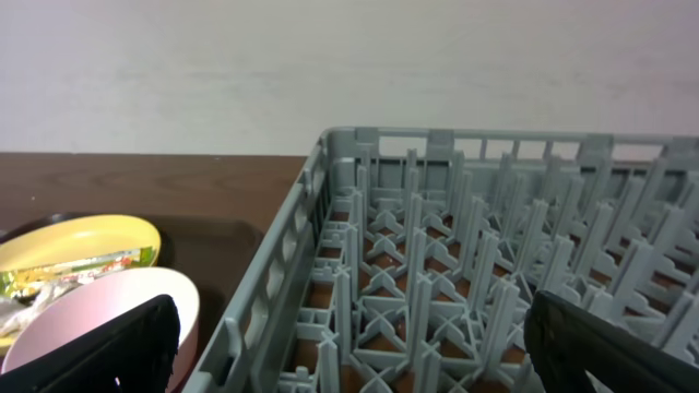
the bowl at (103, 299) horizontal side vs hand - left
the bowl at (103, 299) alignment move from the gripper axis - left: 0.200 meters, then down: 0.127 meters
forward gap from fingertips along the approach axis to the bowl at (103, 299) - 0.153 meters
